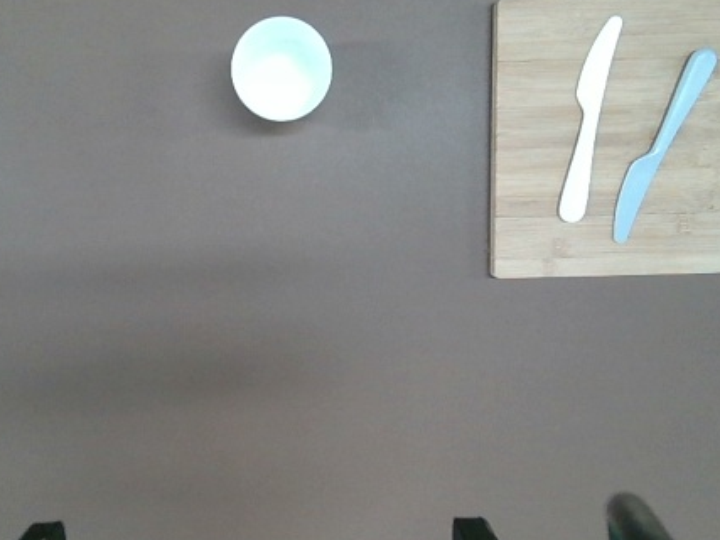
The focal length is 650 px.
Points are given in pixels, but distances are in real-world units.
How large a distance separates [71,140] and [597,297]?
1.630ft

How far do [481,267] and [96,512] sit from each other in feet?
1.438

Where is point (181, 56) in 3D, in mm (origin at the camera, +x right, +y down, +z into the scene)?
(-157, -187, 564)

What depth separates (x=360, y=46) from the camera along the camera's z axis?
1.882ft

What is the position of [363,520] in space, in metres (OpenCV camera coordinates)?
(0.003, 0.244, 0.630)

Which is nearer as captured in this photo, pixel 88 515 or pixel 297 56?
pixel 297 56

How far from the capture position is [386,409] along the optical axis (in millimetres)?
617

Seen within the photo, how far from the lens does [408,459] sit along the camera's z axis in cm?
62.5

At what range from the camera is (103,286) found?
584mm

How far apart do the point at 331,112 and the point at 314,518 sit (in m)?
0.384

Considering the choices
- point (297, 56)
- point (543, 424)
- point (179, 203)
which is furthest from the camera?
point (543, 424)

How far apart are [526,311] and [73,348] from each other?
16.66 inches

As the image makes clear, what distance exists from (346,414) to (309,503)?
0.098 metres

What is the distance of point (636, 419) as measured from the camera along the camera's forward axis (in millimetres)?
633

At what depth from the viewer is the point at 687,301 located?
620mm

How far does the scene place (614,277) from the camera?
24.14 inches

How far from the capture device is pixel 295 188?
585 mm

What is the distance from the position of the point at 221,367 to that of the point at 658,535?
0.527 metres

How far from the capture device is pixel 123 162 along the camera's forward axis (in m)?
0.572

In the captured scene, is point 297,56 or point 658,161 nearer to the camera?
point 297,56

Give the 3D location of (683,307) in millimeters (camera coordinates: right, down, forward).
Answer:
(295, 35, 621)

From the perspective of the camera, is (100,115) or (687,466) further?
(687,466)

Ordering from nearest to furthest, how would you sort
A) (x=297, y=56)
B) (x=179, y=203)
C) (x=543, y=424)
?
1. (x=297, y=56)
2. (x=179, y=203)
3. (x=543, y=424)
